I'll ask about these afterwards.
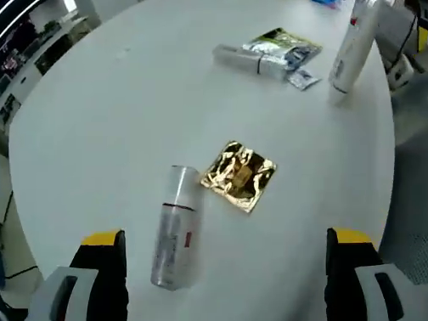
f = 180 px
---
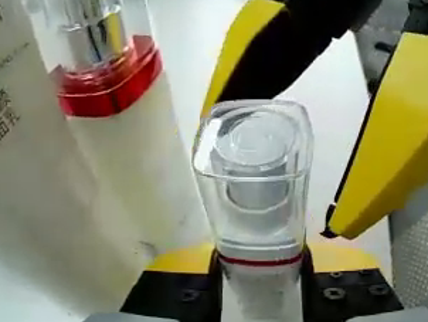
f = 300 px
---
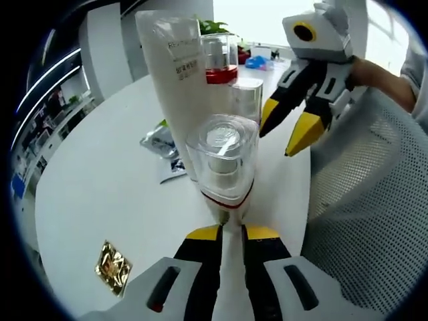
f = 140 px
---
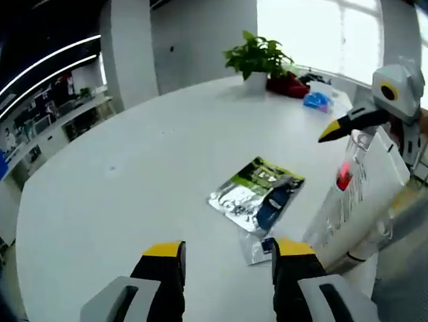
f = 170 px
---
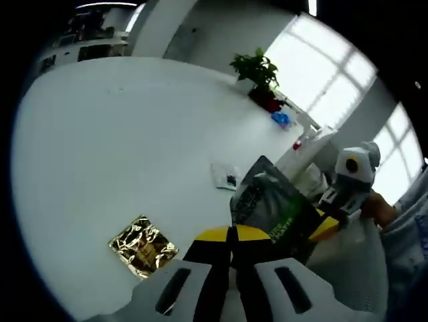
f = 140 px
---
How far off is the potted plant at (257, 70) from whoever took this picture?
76.9 centimeters
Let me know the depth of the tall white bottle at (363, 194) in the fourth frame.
6.6 centimeters
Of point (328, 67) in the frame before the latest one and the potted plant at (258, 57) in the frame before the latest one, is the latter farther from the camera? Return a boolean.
False
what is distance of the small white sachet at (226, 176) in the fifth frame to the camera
26.8 centimeters
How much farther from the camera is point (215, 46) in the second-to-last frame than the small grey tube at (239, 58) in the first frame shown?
180.8 centimeters
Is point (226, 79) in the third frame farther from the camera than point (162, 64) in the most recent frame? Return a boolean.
False
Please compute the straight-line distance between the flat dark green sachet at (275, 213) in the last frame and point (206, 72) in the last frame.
117.4 centimeters
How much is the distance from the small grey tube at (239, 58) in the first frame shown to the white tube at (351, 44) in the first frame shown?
16.9 centimeters
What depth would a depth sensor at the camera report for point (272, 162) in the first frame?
19.7 centimeters
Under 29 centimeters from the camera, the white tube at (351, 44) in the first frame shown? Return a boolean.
True
